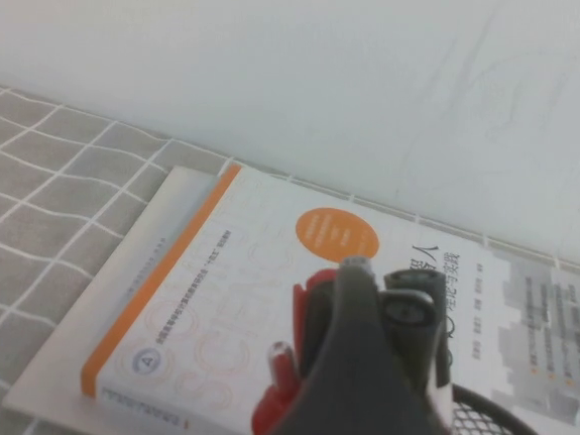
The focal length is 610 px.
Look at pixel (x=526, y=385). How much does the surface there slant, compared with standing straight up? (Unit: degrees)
90

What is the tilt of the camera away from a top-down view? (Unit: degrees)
55

